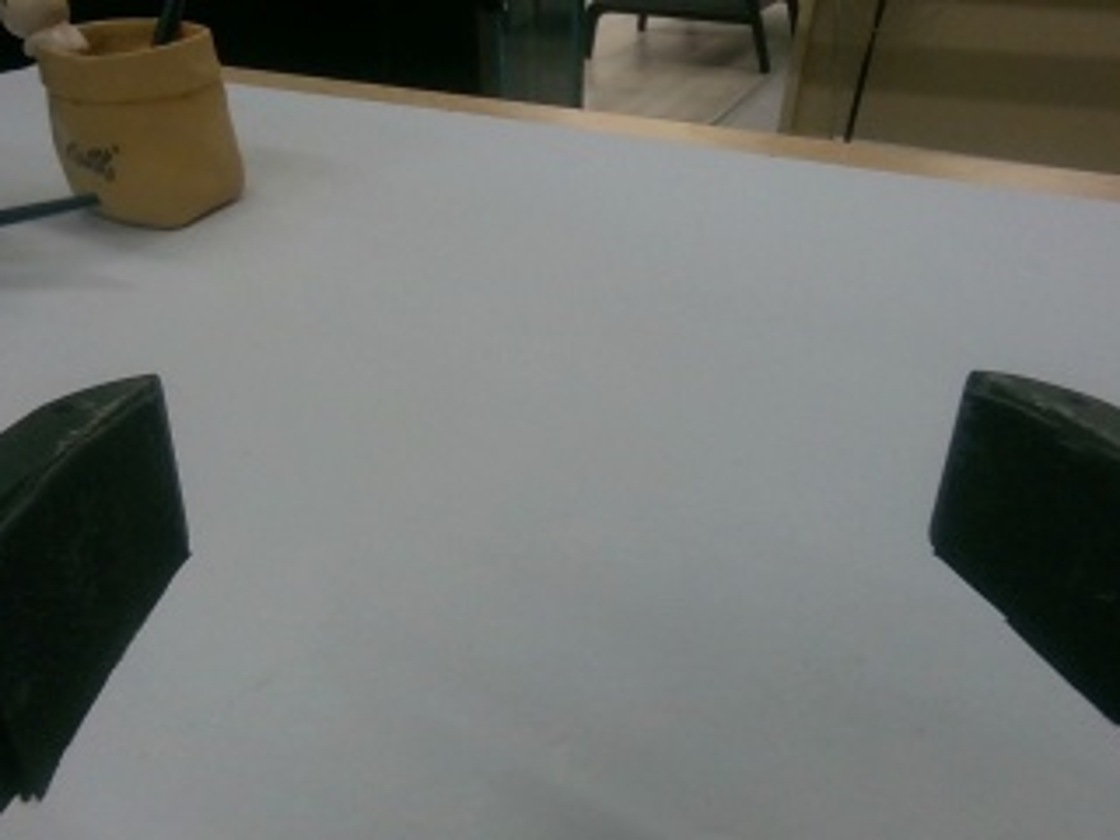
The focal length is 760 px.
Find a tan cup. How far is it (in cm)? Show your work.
Location: (141, 117)
Edges: (58, 143), (225, 103)
Size in the image = √((225 - 58)² + (143 - 103)²) = 172 px
Actual size ≈ 7.7 cm
Depth = focal length · actual size / size in the image = 760 · 7.7 / 172 = 34.0 cm
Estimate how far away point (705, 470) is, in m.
0.212
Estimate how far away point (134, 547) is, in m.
0.078
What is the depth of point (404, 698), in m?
0.161
